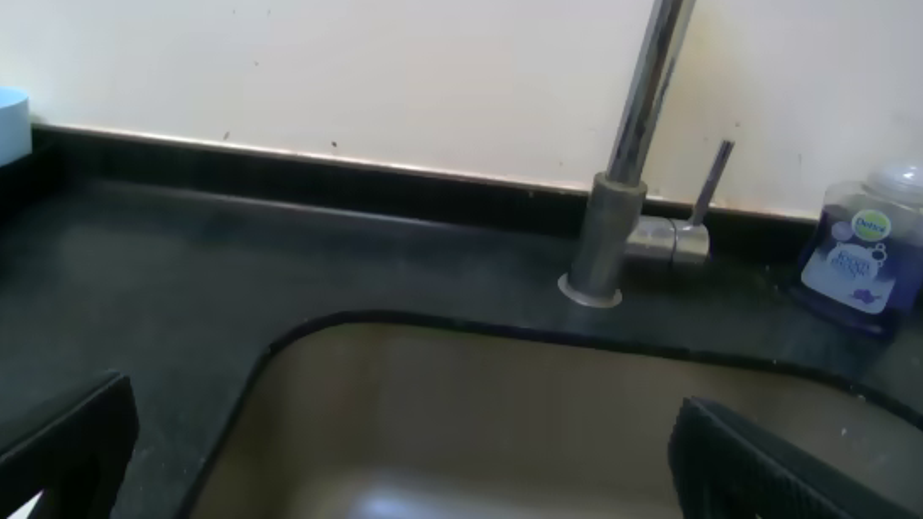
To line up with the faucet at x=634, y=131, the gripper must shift right.
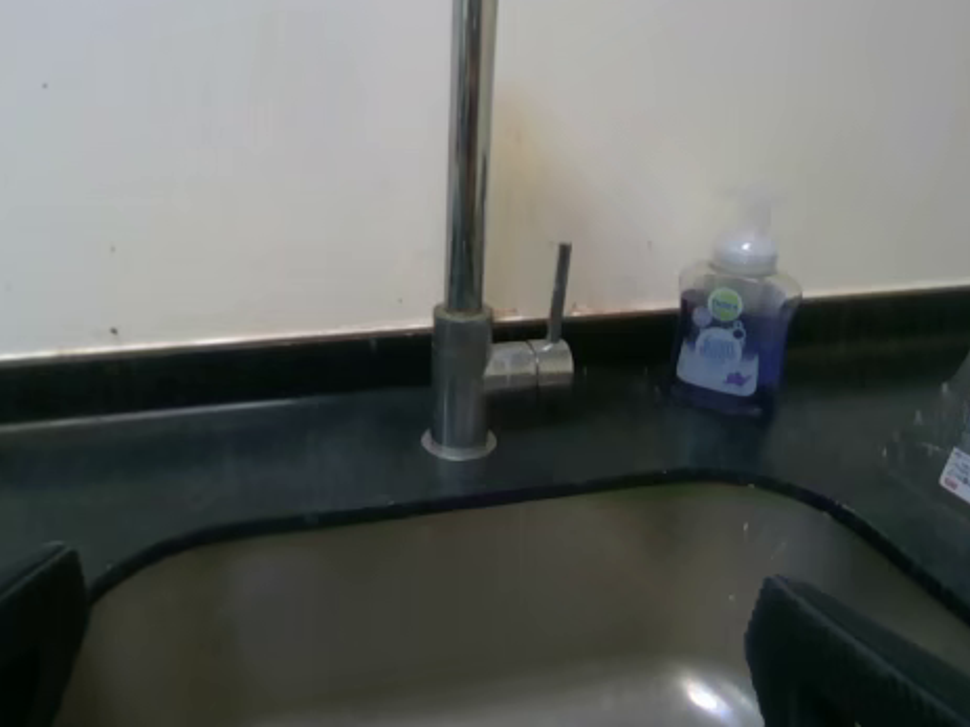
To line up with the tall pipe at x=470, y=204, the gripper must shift right.
